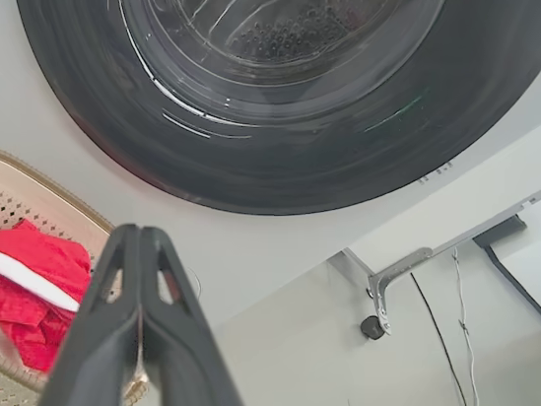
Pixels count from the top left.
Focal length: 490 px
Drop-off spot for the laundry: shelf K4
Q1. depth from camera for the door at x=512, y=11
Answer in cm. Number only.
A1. 42.3

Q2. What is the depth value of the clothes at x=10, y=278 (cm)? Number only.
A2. 42.0

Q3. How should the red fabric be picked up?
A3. Pinch a raised fold of the fabric and lift it slowly so it doesn't snag on the basket.

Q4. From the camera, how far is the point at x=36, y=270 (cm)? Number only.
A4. 44.0

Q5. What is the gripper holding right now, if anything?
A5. Nothing that can be seen

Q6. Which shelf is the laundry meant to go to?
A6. Shelf K4

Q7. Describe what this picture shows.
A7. A gripper is in front of a white washing machine with a dark round door, next to a basket holding red and white fabric, with a wheeled metal leg and some cables to the right.

